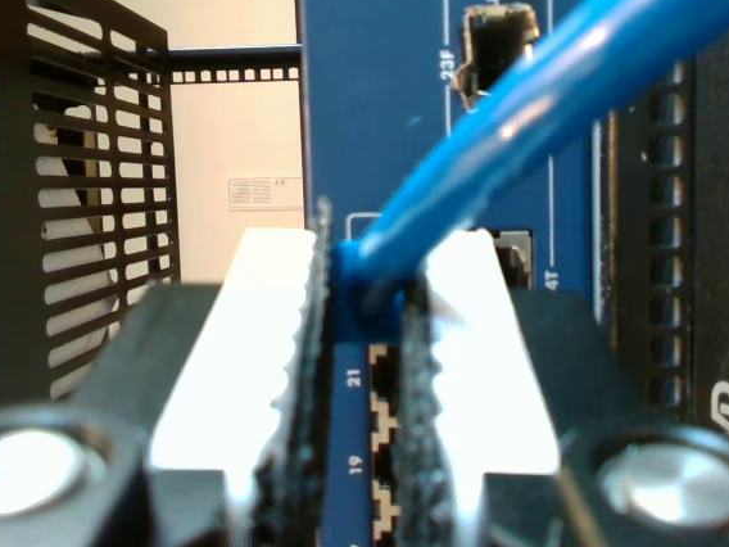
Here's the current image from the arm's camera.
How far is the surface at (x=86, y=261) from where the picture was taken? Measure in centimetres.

About 37.7 centimetres.

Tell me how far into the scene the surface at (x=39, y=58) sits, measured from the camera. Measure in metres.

About 0.339 metres.

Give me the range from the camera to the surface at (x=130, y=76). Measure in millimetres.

About 458 millimetres.

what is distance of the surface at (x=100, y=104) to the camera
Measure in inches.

About 15.7 inches.

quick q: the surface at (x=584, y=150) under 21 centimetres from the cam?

Yes.

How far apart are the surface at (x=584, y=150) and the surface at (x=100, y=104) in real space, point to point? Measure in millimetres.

About 333 millimetres.

